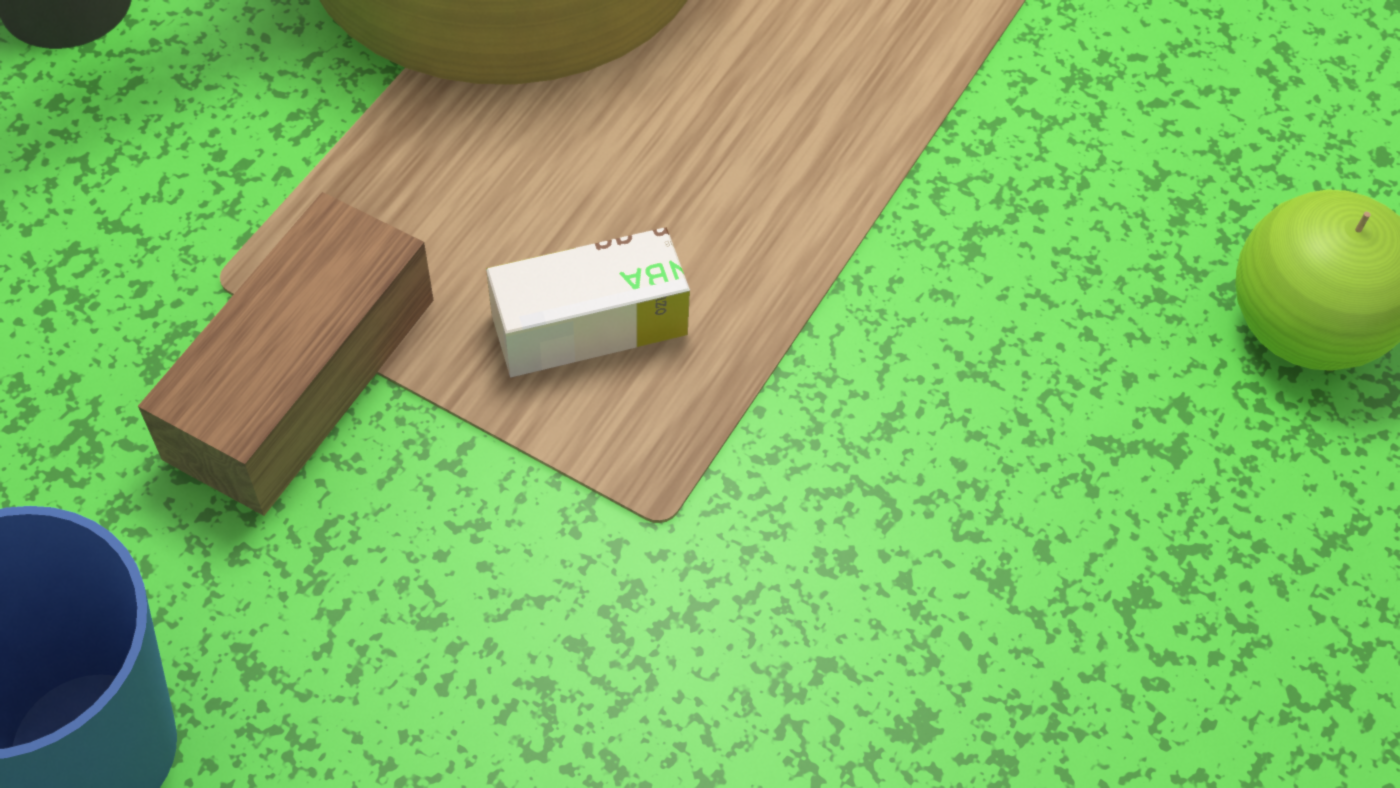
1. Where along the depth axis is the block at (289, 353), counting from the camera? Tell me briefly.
Estimated at 686 mm.
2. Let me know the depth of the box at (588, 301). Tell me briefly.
711 mm from the camera.
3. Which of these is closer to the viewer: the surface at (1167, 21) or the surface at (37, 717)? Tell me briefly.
It looks like the surface at (37, 717) is nearer.
